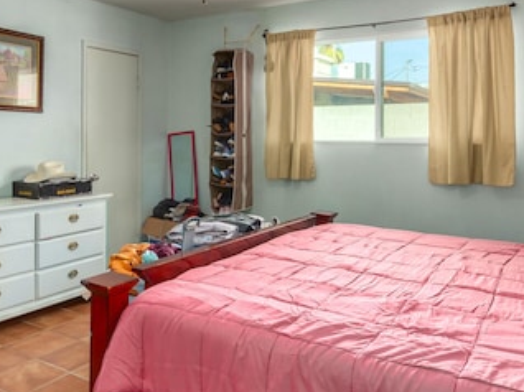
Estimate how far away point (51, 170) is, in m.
3.61
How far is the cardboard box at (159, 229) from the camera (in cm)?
468.4
